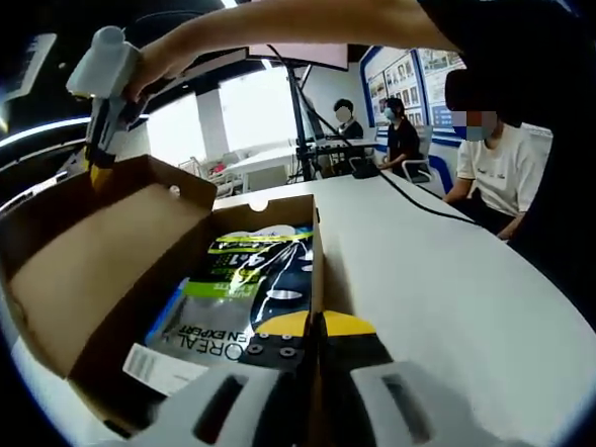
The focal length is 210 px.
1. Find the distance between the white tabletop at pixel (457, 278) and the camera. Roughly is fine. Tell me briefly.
About 8 in from the camera.
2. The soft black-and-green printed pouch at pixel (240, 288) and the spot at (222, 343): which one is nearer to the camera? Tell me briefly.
the spot at (222, 343)
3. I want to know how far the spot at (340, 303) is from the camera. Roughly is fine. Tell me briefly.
The depth is 8 in.
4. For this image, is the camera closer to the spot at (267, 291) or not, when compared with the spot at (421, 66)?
Yes
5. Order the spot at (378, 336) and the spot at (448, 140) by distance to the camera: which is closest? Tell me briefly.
The spot at (378, 336) is the nearer one.
